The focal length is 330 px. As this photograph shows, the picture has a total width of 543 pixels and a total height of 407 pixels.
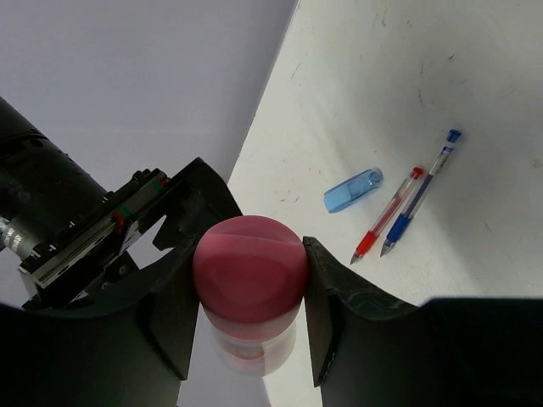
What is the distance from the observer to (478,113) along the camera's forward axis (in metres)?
0.236

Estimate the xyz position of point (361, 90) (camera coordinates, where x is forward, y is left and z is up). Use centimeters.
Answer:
(33.8, -9.8, 11.9)

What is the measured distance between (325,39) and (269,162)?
0.689ft

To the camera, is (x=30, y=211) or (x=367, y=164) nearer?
(x=30, y=211)

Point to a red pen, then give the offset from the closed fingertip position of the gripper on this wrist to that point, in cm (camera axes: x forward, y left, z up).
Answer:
(388, 214), offset (17.0, -12.4, 0.9)

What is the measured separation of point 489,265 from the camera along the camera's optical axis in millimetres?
238

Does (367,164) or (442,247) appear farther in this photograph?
(367,164)

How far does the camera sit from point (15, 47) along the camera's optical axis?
0.443m

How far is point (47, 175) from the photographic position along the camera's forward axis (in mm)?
173

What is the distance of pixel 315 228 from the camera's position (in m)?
0.440

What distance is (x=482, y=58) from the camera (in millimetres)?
229

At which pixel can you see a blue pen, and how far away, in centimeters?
(422, 191), 28.1 centimeters

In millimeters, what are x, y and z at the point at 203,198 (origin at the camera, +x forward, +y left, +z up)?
(185, 34, 4)

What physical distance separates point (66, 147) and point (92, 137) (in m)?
0.053

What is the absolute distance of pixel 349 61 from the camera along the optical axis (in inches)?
13.73

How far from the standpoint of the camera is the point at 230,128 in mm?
676

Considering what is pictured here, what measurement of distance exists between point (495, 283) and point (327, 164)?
21.8cm

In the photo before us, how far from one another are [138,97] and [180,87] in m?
0.072

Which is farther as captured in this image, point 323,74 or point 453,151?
point 323,74
